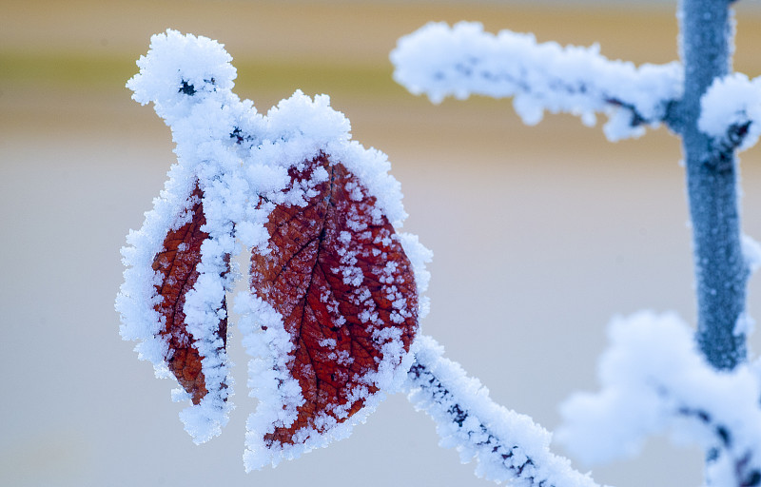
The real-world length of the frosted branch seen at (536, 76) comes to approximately 4.1 cm.
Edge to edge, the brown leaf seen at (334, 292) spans 2.6 cm.
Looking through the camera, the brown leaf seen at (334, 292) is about 14.9 cm away.
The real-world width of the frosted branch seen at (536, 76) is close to 1.1 cm.
